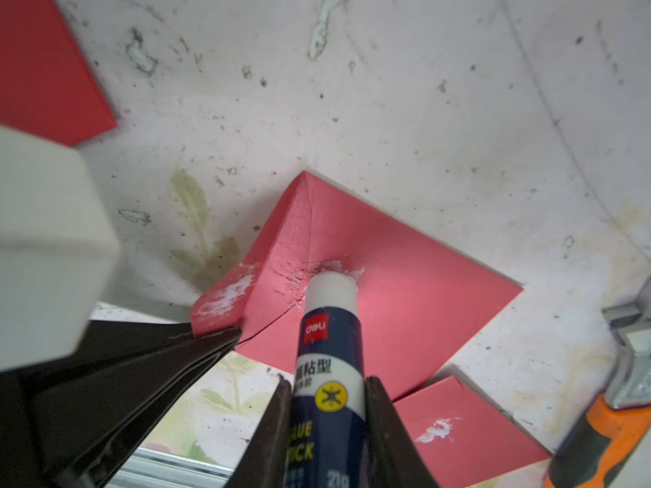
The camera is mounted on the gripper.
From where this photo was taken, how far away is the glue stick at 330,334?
0.098 meters.
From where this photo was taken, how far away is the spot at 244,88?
0.098 meters.
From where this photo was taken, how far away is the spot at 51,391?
0.082 meters.
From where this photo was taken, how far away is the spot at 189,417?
0.200 meters.
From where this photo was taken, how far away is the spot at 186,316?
0.153 meters.
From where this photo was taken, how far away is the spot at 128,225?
0.129 meters.
